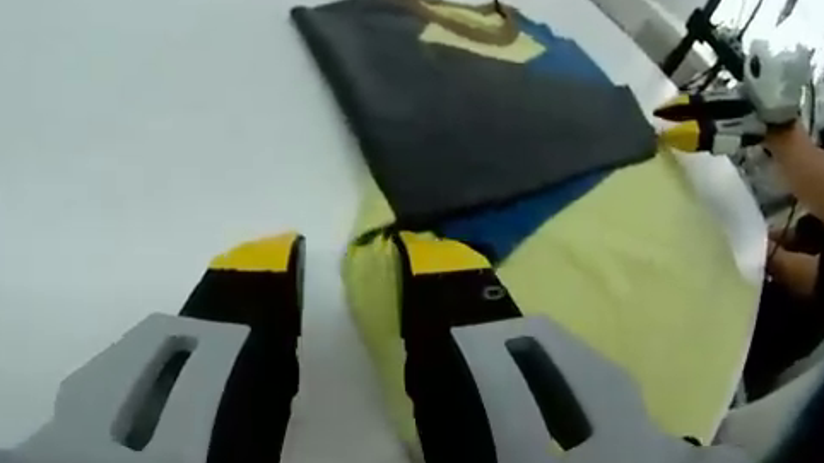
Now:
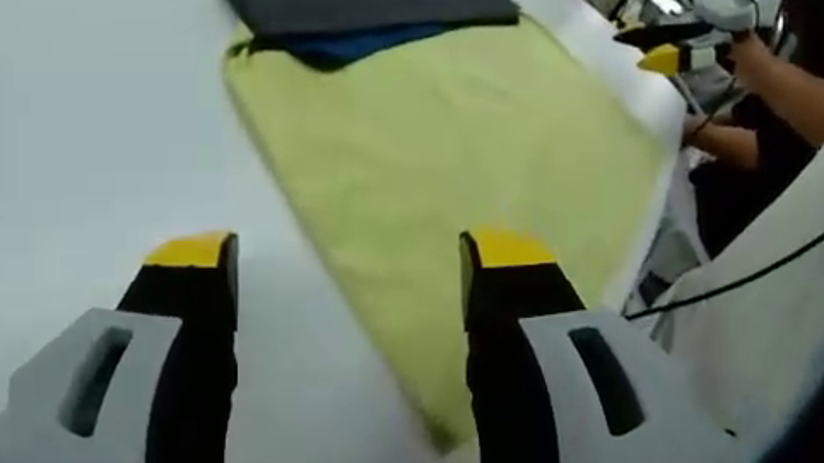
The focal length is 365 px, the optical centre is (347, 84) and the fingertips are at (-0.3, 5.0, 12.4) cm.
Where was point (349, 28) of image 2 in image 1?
[509, 188]
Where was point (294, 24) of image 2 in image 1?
[440, 180]
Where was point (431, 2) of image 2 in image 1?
[588, 135]
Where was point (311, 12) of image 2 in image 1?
[460, 159]
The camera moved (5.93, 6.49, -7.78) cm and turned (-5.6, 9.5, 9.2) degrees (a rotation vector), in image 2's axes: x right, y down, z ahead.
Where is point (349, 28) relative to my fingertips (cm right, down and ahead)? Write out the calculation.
In image 1: (509, 188)
Lens distortion: too large to triangulate
Estimated depth ≈ 25.8 cm
Right of the camera = (x − centre x) × depth ÷ focal length = (349 − 347) × 25.8 ÷ 365 = 0.1 cm
Down from the camera = (y − centre y) × depth ÷ focal length = (28 − 84) × 25.8 ÷ 365 = -4.0 cm
From the fingertips = (right, down, depth) − fingertips = (0.1, -4.0, 25.8) − (-0.3, 5.0, 12.4) = (0.4, -9.0, 13.4) cm
Would closing now pinch that exact spot? no
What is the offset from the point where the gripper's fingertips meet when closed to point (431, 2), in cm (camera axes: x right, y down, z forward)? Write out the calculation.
In image 1: (588, 135)
Lens distortion: too large to triangulate
Estimated depth ≈ 33.2 cm
Right of the camera ≈ 7.9 cm
Down from the camera ≈ -7.7 cm
From the fingertips = (right, down, depth) − fingertips = (7.9, -7.7, 33.2) − (-0.3, 5.0, 12.4) = (8.2, -12.7, 20.8) cm
Would closing now pinch that exact spot? no
